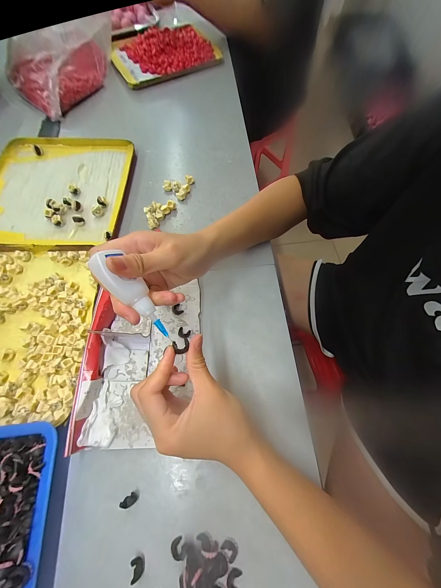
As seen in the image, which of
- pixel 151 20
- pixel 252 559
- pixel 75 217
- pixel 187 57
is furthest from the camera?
pixel 151 20

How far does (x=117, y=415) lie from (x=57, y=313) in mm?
153

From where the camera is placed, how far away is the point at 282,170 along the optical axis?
1.155 m

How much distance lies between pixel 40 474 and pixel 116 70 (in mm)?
773

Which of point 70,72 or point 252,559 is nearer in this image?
point 252,559

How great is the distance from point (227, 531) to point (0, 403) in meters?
0.279

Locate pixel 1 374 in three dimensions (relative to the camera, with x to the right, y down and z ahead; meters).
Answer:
(-0.267, 0.099, 0.260)

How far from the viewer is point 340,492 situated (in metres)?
0.400

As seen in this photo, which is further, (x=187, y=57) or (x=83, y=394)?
(x=187, y=57)

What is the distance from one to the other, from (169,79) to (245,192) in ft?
1.294

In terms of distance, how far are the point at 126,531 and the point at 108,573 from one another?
33 millimetres

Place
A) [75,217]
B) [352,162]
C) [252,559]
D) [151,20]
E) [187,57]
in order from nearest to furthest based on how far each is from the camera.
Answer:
[252,559], [352,162], [75,217], [187,57], [151,20]

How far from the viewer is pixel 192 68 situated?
498 mm

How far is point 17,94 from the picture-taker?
1.494 ft

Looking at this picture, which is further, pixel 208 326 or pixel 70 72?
pixel 70 72

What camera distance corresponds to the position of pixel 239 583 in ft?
0.648

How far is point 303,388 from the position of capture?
0.554m

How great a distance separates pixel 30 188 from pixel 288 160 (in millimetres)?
1148

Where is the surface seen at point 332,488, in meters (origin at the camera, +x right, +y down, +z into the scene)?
(0.214, 0.372, 0.406)

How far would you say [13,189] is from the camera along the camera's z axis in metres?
0.371

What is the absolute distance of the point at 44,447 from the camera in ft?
0.726

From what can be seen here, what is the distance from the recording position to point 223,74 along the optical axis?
518 mm

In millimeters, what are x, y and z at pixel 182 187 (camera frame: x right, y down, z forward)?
(-65, -183, 365)
